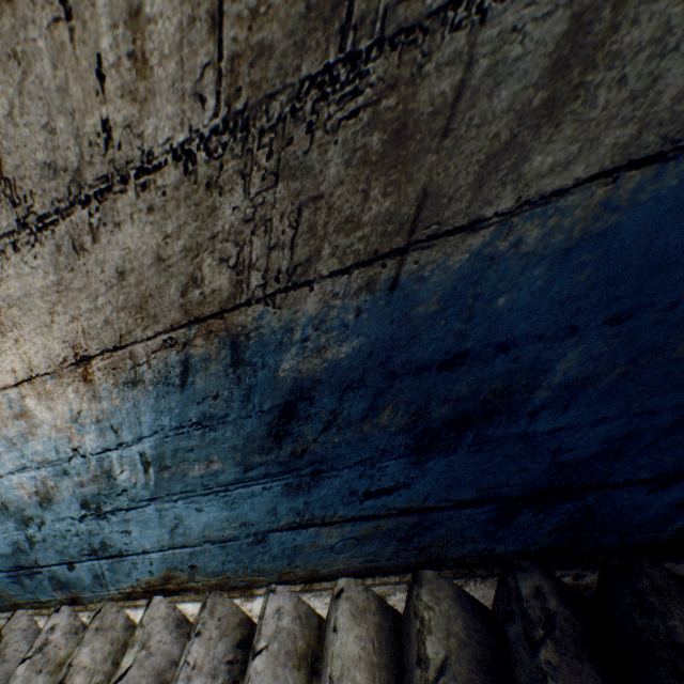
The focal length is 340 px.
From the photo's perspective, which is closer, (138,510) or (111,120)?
(111,120)

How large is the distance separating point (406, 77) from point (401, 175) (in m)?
0.12

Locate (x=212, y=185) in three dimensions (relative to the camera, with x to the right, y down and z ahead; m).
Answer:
(-0.22, -0.26, 0.58)

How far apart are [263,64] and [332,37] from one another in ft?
0.34

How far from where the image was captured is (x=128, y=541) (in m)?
1.29

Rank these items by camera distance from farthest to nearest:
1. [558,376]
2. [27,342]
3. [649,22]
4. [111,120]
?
1. [27,342]
2. [558,376]
3. [111,120]
4. [649,22]

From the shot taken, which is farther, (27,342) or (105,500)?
(105,500)

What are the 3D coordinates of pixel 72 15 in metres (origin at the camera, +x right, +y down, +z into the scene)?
(-0.37, -0.44, 0.47)

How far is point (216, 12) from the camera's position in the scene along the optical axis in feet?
1.49

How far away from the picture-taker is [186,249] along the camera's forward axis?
64 centimetres

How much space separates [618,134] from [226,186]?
23.7 inches

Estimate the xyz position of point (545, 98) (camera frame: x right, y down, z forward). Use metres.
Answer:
(0.29, -0.34, 0.48)

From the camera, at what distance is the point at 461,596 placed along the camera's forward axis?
3.84ft

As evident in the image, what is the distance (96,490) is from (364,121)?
132 cm

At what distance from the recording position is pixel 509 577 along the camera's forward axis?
1.12 metres

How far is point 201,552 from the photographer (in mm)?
1291

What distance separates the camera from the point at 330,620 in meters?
1.23

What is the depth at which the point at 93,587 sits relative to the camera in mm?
1561

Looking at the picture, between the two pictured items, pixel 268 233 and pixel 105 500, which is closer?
pixel 268 233

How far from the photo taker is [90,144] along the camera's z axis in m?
0.56

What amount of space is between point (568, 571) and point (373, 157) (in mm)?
1364

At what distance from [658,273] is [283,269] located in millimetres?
666

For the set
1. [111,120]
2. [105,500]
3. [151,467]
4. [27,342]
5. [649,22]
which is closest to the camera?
[649,22]
